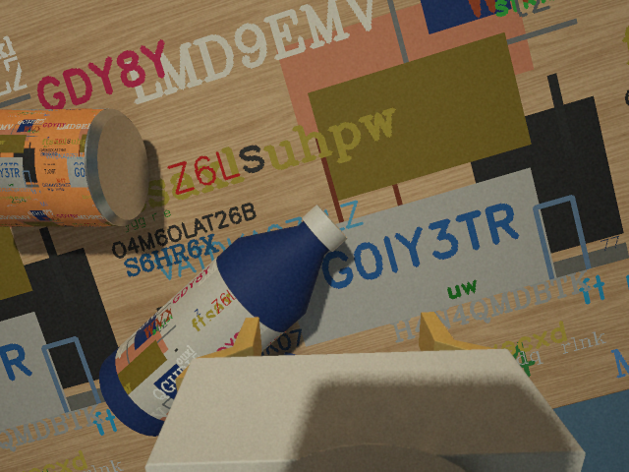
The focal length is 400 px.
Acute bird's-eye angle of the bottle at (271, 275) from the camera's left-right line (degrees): 42°
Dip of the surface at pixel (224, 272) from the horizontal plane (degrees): 41°
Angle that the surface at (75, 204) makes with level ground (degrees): 37°
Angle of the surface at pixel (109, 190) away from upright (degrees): 0°
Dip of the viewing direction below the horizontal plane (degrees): 84°
